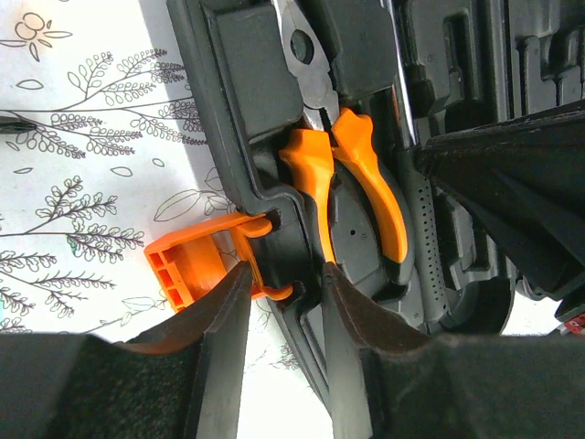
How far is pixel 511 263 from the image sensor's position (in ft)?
0.726

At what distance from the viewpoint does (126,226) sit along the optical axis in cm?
13.3

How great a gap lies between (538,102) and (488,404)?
0.232m

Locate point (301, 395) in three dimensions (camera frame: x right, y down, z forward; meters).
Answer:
(0.003, 0.094, 0.195)

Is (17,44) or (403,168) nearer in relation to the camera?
(17,44)

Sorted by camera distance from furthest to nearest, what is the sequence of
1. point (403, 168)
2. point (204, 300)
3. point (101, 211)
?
1. point (403, 168)
2. point (101, 211)
3. point (204, 300)

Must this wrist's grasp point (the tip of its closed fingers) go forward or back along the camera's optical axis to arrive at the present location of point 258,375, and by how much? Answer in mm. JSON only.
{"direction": "forward", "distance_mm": 29}

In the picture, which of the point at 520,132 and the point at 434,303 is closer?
the point at 520,132

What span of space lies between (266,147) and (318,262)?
0.174 feet

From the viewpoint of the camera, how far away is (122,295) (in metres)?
0.138

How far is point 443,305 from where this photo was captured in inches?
8.12

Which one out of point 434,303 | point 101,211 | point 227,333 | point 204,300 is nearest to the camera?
point 227,333

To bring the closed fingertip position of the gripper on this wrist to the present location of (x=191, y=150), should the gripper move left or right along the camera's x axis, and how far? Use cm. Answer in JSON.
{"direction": "left", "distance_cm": 3.7}

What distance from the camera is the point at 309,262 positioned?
153mm

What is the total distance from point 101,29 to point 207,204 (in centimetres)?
7.0

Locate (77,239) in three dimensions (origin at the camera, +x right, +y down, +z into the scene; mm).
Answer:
(-78, 5, 126)

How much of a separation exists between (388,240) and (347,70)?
8.2 cm

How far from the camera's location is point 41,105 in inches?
4.46

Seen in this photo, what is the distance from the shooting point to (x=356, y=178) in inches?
6.54

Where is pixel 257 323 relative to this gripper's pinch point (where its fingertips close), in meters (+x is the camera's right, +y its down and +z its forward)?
(-0.014, 0.029, 0.022)

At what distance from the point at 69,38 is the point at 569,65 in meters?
0.270

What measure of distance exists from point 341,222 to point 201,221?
62mm

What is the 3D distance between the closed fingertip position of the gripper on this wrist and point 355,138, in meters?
0.062

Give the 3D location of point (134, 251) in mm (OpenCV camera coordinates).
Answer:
(-62, 11, 137)

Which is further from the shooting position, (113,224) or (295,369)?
(295,369)

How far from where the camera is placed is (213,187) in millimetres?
147

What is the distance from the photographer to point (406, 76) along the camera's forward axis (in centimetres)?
16.1
